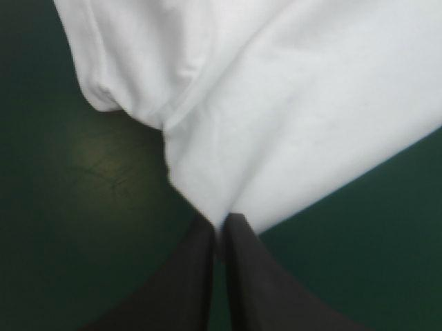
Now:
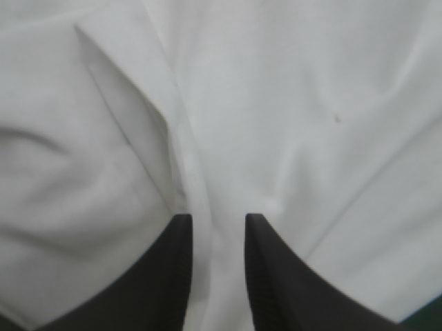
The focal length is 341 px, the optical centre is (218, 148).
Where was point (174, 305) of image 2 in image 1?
on the gripper
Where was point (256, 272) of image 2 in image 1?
on the gripper
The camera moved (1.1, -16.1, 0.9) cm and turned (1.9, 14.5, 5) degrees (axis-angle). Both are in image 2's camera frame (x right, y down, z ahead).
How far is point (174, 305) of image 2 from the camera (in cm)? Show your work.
In image 1: it moves with the camera, so can't triangulate
Depth by eye ≈ 8.0 cm
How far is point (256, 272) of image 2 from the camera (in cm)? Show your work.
In image 1: it moves with the camera, so can't triangulate
Depth by eye ≈ 9.6 cm
